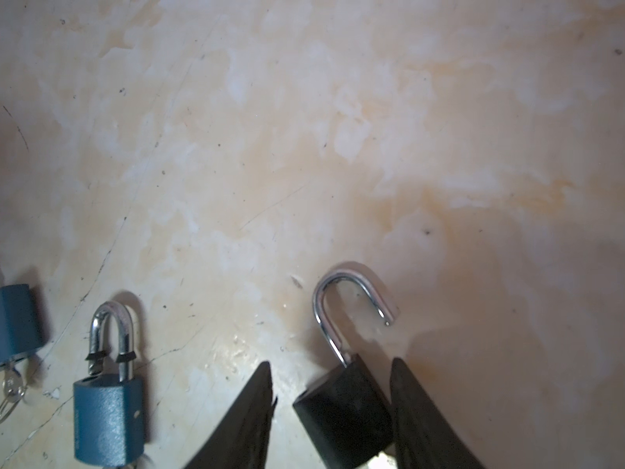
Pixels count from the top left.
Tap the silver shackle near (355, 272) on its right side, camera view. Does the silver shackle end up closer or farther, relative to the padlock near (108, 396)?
closer
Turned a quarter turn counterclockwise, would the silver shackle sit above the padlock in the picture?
yes
